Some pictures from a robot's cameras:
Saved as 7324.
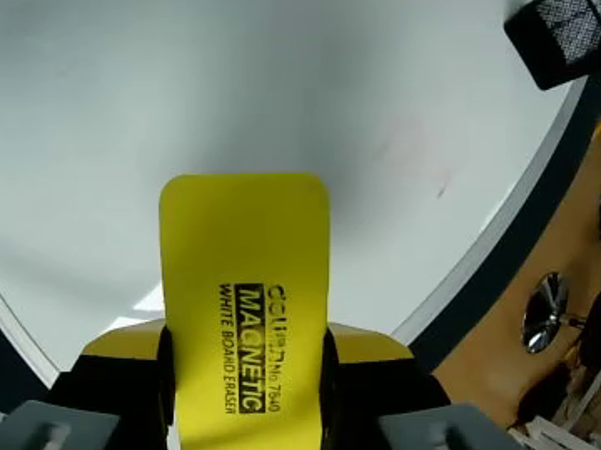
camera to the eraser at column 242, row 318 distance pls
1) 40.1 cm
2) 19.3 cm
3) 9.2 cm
3
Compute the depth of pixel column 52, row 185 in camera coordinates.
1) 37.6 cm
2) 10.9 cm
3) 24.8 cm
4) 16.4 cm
4
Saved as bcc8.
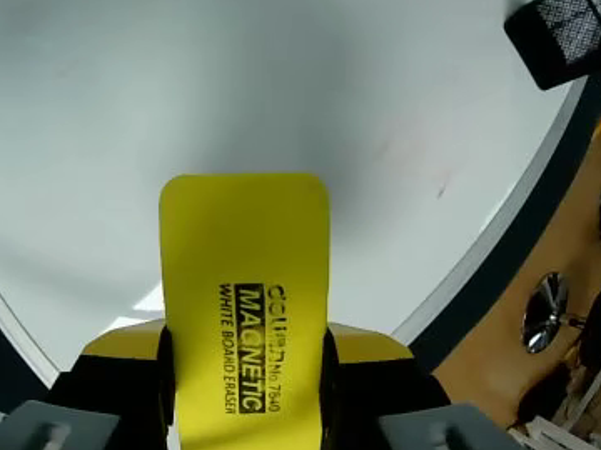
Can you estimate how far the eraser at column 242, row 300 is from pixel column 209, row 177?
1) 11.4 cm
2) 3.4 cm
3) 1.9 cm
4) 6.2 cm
2
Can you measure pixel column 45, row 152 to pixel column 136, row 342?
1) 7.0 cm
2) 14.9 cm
2
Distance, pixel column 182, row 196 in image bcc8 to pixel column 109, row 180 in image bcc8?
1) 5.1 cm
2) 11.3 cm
2
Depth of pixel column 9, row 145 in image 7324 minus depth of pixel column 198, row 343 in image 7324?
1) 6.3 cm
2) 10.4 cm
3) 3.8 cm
1
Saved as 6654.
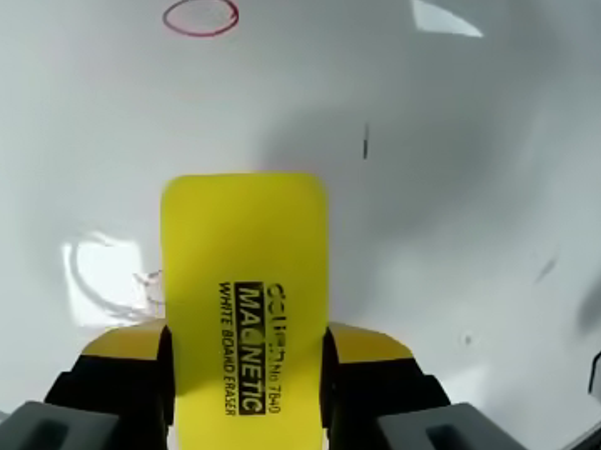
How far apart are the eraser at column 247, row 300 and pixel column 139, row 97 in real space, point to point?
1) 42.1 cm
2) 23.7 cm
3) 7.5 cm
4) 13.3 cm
4
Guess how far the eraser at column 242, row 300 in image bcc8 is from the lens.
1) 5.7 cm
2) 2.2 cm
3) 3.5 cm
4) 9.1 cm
4
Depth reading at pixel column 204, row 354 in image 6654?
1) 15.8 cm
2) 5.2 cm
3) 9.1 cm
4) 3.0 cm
3
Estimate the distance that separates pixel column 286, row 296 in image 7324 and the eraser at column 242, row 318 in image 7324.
1.3 cm
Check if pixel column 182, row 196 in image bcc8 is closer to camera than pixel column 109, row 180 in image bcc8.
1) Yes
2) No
1
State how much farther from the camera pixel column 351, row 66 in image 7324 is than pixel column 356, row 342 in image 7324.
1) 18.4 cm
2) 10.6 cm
2
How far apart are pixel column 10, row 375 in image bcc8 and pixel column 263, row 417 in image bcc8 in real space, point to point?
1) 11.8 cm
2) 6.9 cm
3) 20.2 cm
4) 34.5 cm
3
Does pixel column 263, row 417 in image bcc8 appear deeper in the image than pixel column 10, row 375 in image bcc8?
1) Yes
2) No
2
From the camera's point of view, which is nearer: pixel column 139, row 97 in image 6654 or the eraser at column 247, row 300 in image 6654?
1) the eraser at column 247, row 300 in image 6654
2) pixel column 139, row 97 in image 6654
1
